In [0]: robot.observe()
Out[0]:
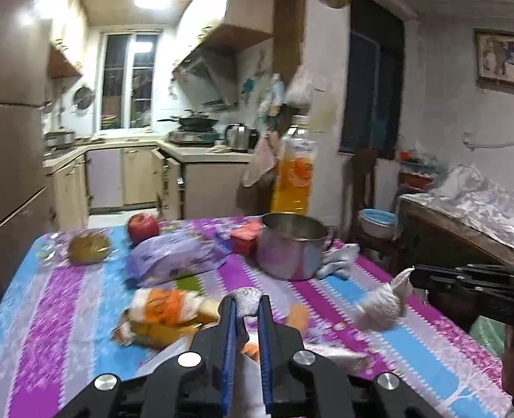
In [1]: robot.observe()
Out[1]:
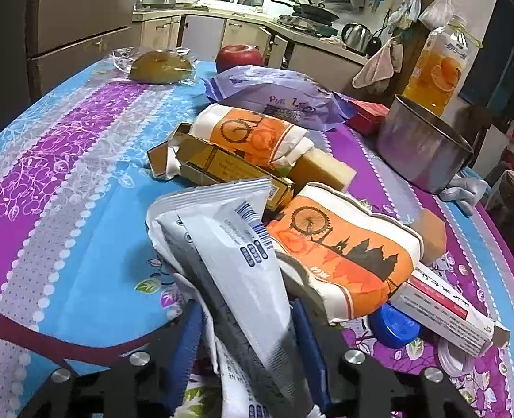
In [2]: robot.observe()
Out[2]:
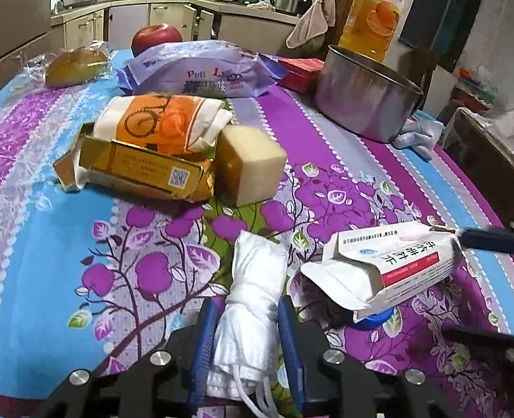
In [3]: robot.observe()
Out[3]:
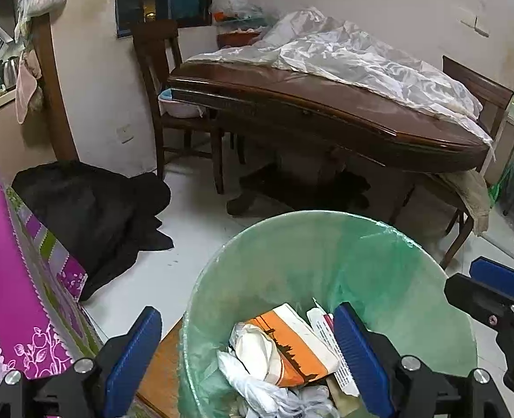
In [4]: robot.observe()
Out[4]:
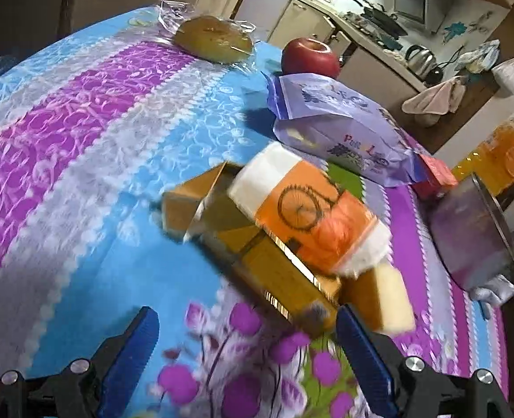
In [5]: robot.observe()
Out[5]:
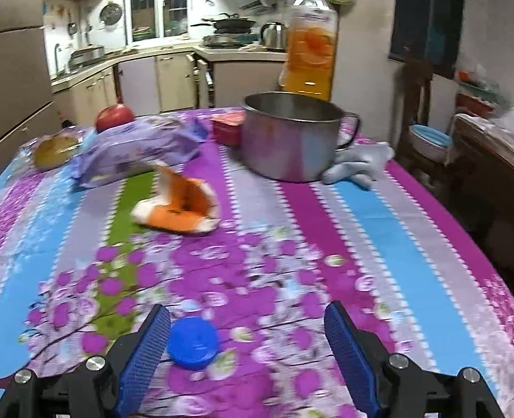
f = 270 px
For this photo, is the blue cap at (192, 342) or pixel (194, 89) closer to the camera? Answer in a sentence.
Comparing the blue cap at (192, 342) with pixel (194, 89), the nearer to the camera is the blue cap at (192, 342).
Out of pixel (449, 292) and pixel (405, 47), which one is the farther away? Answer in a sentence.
Depth comparison of pixel (449, 292) and pixel (405, 47): the farther is pixel (405, 47).
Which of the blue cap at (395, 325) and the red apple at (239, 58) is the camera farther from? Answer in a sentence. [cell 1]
Between the blue cap at (395, 325) and the red apple at (239, 58), the object deeper in the scene is the red apple.
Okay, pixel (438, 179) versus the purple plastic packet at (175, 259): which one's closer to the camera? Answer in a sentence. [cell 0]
Looking at pixel (438, 179) and the purple plastic packet at (175, 259), the camera sits closer to the purple plastic packet at (175, 259).
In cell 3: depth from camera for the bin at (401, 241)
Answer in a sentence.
The camera's distance to the bin at (401, 241) comes out to 0.8 feet.
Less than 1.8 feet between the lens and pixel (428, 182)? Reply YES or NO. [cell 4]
YES.
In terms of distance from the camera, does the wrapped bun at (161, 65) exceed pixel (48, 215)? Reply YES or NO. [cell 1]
YES.
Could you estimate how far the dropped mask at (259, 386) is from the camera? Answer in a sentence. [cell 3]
The camera depth at the dropped mask at (259, 386) is 0.6 feet.
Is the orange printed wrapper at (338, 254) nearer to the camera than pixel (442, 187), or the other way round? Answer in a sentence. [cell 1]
Between pixel (442, 187) and the orange printed wrapper at (338, 254), the one more in the foreground is the orange printed wrapper at (338, 254).
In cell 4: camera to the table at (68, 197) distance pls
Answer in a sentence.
The camera's distance to the table at (68, 197) comes out to 0.4 feet.
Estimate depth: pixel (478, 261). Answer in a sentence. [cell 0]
Seen from the camera, pixel (478, 261) lies at a depth of 2.3 feet.
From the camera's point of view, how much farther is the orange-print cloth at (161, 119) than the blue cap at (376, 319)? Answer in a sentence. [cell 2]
Subtracting the depth of the blue cap at (376, 319) from that of the orange-print cloth at (161, 119) gives 0.1 feet.
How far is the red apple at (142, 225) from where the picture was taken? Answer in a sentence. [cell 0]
The red apple at (142, 225) appears at a camera distance of 1.7 feet.
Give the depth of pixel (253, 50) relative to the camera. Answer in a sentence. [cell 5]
The camera sees pixel (253, 50) at a depth of 4.6 feet.
